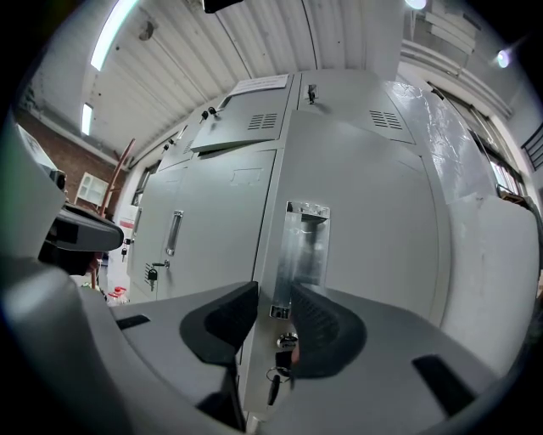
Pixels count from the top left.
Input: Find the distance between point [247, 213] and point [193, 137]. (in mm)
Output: 442 millimetres
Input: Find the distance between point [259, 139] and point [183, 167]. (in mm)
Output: 272 millimetres
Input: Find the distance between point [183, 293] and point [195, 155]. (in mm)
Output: 382 millimetres
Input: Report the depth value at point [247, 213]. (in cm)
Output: 22.1 centimetres
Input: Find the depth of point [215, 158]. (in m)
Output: 0.299 metres
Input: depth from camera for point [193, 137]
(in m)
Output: 0.399 metres
